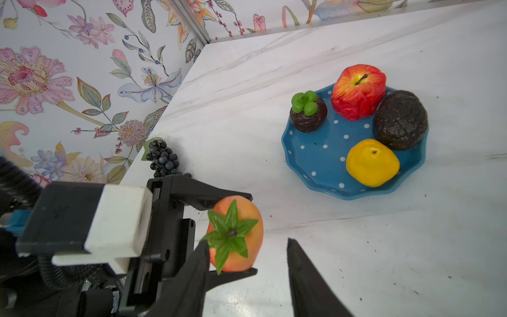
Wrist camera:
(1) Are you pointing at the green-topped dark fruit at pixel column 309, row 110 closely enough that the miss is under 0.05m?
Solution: No.
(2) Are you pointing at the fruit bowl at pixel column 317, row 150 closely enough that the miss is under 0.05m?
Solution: No.
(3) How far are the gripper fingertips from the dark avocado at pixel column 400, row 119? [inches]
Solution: That's about 9.5in.
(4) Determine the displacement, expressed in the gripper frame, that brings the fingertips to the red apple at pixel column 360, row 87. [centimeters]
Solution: The hand-frame displacement from the fingertips to the red apple at pixel column 360, row 87 is 15.4cm right, 5.2cm up and 19.6cm forward.
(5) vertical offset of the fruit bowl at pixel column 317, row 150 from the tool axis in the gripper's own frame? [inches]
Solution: The gripper's vertical error to the fruit bowl at pixel column 317, row 150, expressed in its own frame, is 1.8in down.
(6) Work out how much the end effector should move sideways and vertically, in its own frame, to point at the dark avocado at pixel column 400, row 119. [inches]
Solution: To line the gripper up with the dark avocado at pixel column 400, row 119 in its own frame, it should move 7.3in right and 0.9in up.
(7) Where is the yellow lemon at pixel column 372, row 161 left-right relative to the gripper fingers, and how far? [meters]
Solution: Roughly 0.150m right.
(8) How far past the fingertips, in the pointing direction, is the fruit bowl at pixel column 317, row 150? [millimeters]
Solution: Approximately 214mm.
